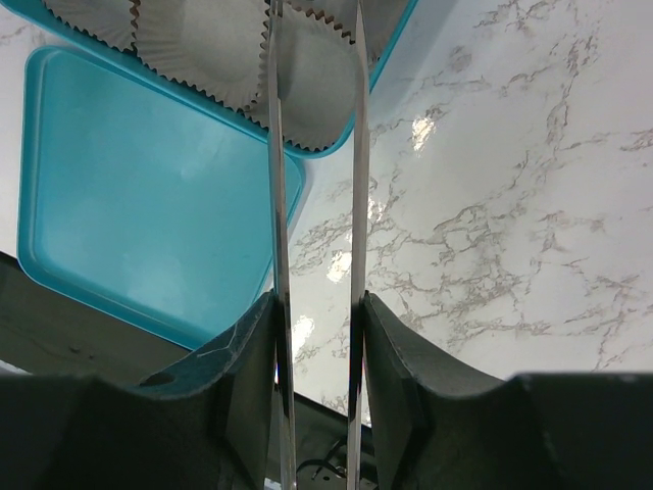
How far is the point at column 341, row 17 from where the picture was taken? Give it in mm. 198
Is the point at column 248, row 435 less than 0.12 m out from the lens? yes
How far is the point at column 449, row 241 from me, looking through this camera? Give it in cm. 26.5
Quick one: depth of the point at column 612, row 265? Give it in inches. 10.1
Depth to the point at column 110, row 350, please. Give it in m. 0.350
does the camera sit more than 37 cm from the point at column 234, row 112 no
